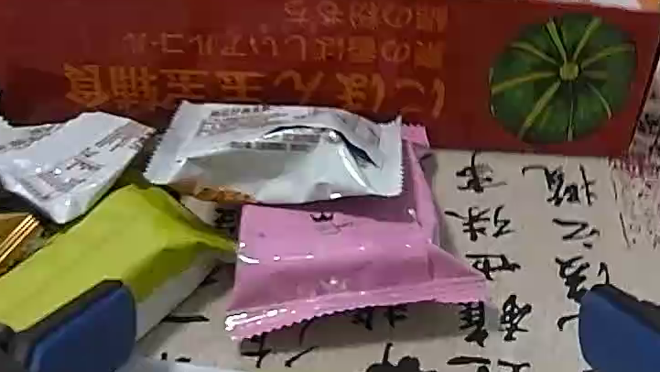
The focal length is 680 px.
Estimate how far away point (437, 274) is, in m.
0.194
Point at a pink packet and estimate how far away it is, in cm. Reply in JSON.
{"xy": [340, 254], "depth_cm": 19.4}
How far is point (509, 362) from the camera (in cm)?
18.8
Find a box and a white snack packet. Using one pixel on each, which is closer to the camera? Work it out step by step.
Box: at (492, 72), depth ≈ 25.3 cm
White snack packet: at (218, 151), depth ≈ 20.7 cm
Compare the depths: 20.7 < 25.3
Closer to the camera: white snack packet
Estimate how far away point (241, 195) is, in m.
0.212
